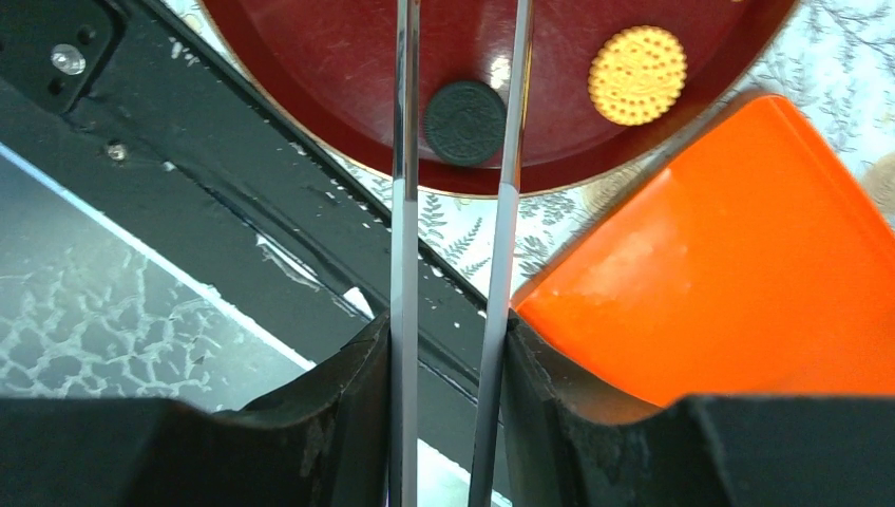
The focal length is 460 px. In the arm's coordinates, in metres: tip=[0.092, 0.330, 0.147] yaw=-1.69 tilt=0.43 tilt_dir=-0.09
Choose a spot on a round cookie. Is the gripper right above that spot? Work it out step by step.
Round cookie: pixel (639, 69)
Where the gripper would land: (455, 200)
Gap right in the image ≈ 0.095 m
Gap up in the image ≈ 0.068 m
Image right, in the arm's axes = (cos(yaw), sin(yaw)) = (cos(-1.69), sin(-1.69)) = (-0.119, -0.993)
Image up, in the arm's axes = (-sin(yaw), cos(yaw)) = (0.993, -0.119)
Move = gap right × image right + gap up × image up = 0.095 × (-0.119, -0.993) + 0.068 × (0.993, -0.119) = (0.056, -0.102) m
Target = tip + move = (0.092, 0.330) + (0.056, -0.102) = (0.148, 0.228) m
Distance to move = √(0.056² + (-0.102)²) = 0.116 m
Lined up (within 0.02 m)? 0.116 ≥ 0.02, so no
